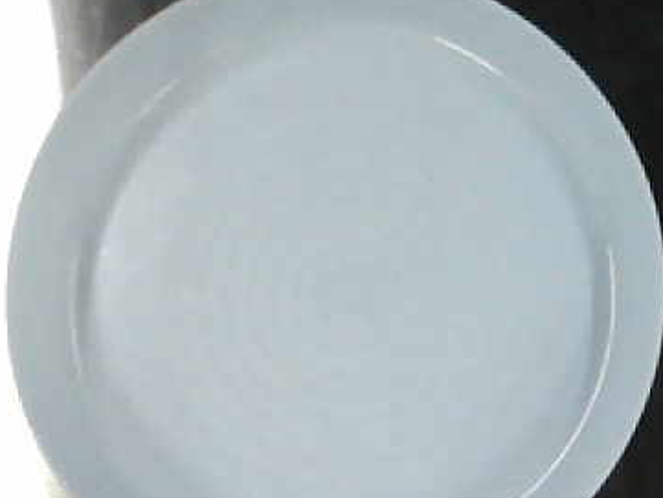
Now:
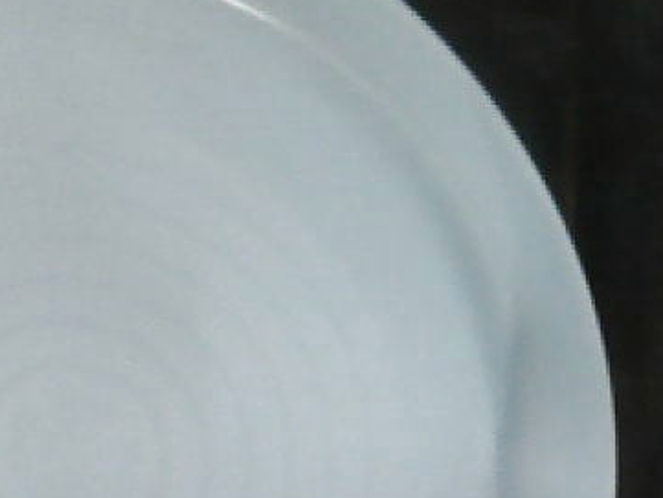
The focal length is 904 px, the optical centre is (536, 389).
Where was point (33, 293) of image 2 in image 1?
[322, 208]
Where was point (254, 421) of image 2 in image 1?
[441, 286]
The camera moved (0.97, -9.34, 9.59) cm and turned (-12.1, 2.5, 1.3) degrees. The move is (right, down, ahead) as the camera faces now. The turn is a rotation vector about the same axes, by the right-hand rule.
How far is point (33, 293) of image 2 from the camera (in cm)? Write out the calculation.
Same point in image 1: (322, 208)
Lens distortion: small
Without the rotation = (322, 208) rotated by (12.1, -2.5, -1.3) degrees = (257, 0)
Shift in y = 0 - 293 = -293 px
Pixels from centre = 0 - 389 = -389 px
Depth = (focal length * move down - pixels from centre * move ahead) / shift = (904 * (-9.34) - (-389) * 9.59) / (-293) = (-8443.36 - (-3730.51)) / (-293) = -4712.85 / (-293) = 16.1 cm
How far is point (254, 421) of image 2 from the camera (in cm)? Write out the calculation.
Same point in image 1: (441, 286)
Lens distortion: small
Without the rotation = (441, 286) rotated by (12.1, -2.5, -1.3) degrees = (390, 86)
Shift in y = 86 - 421 = -335 px
Pixels from centre = 86 - 389 = -303 px
Depth = (focal length * move down - pixels from centre * move ahead) / shift = (904 * (-9.34) - (-303) * 9.59) / (-335) = (-8443.36 - (-2905.77)) / (-335) = -5537.59 / (-335) = 16.5 cm
